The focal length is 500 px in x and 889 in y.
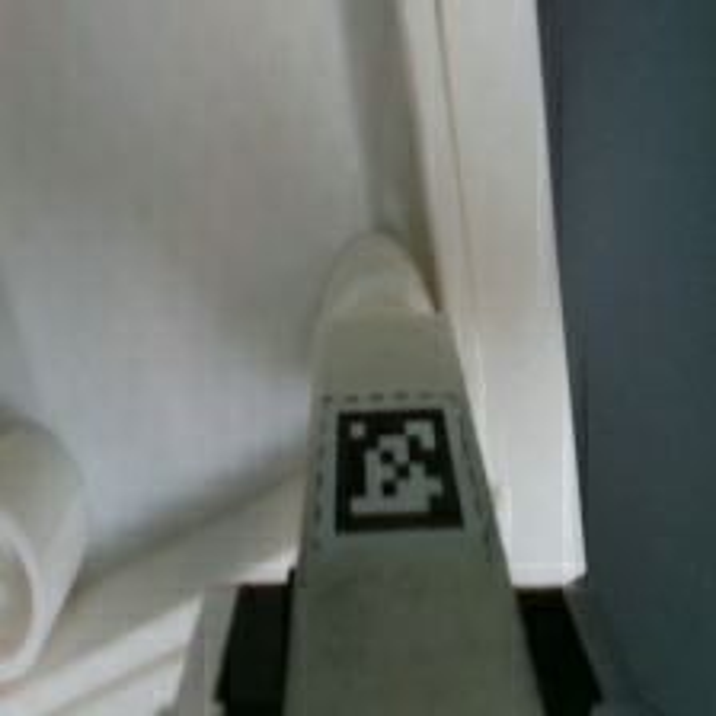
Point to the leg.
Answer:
(397, 401)

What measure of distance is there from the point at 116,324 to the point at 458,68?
0.346 feet

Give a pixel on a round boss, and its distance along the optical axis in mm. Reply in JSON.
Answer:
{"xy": [33, 529], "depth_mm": 138}

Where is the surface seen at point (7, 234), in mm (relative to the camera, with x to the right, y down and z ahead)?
(-102, -19, 145)

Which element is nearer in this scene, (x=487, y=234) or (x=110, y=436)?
(x=487, y=234)

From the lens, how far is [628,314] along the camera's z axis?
0.155 metres

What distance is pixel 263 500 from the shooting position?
15.6cm

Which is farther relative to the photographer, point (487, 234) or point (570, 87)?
point (570, 87)

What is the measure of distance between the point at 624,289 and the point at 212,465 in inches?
5.11

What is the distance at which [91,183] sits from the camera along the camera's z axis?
0.468ft

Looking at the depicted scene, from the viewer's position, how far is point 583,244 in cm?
15.1

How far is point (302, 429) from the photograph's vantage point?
155 mm

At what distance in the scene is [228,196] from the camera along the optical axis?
0.471ft

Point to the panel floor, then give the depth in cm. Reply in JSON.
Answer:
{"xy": [161, 289], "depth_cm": 14.8}

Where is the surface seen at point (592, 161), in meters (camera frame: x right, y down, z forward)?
(0.066, -0.031, 0.147)

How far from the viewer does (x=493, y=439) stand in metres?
0.130

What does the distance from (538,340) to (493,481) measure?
2.4cm

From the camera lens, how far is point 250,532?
5.87 inches

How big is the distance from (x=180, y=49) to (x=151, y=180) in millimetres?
22
